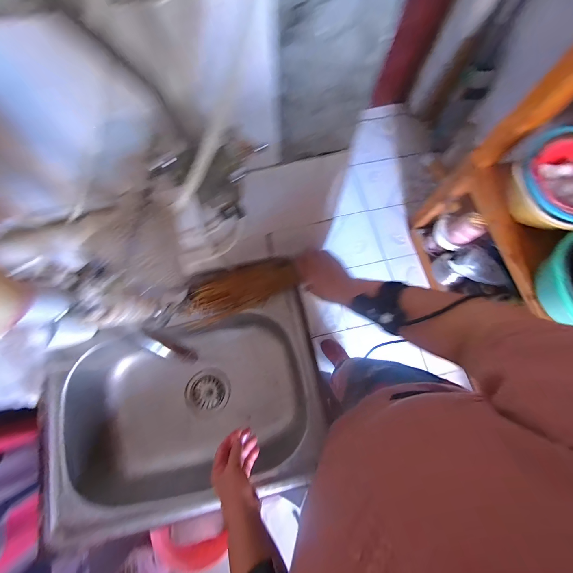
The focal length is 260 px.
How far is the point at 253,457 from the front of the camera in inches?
19.13

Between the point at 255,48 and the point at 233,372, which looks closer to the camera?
the point at 255,48

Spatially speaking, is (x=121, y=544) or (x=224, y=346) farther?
(x=121, y=544)

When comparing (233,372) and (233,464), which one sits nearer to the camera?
(233,464)

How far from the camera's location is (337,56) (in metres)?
0.202

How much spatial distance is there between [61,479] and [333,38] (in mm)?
739

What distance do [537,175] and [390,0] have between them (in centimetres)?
84.6

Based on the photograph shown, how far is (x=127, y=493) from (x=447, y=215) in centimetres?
140.0

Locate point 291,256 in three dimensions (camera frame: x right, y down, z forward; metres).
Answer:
(0.010, -0.061, 0.528)

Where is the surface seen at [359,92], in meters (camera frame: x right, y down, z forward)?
(0.065, -0.173, 0.234)

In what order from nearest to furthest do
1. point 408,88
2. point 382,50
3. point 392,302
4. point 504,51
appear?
point 382,50 → point 392,302 → point 504,51 → point 408,88

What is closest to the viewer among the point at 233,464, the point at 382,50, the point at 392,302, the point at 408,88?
the point at 382,50

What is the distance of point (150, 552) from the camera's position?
92.1cm

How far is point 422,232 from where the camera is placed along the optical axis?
1.270 metres

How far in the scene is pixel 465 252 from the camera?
3.619ft

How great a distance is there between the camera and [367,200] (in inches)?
55.29

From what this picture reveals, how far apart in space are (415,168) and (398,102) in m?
0.444

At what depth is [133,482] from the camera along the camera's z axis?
54.9cm

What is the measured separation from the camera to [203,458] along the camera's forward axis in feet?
1.998

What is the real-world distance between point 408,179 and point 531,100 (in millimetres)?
713

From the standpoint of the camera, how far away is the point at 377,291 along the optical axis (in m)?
0.388

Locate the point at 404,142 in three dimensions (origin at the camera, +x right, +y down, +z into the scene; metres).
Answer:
(0.677, -0.826, 1.499)

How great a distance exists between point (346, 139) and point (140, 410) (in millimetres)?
708
